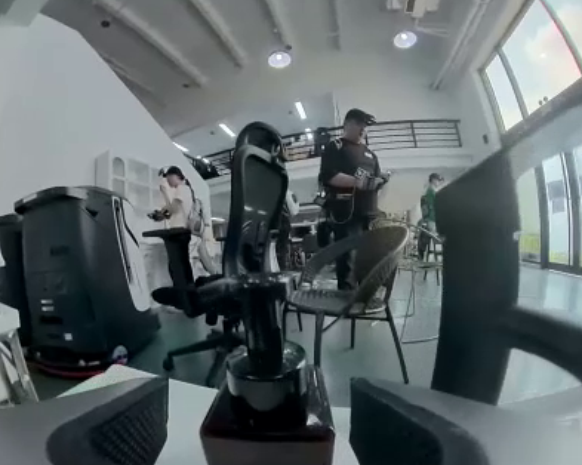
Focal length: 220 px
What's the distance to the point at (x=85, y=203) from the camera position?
85.5 cm

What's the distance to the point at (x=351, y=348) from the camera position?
116.3 cm

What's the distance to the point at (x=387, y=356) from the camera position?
104.2 cm

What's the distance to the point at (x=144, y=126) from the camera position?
281.2 cm

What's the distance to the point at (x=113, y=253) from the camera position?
101.1 cm

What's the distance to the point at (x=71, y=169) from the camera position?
165.5 cm

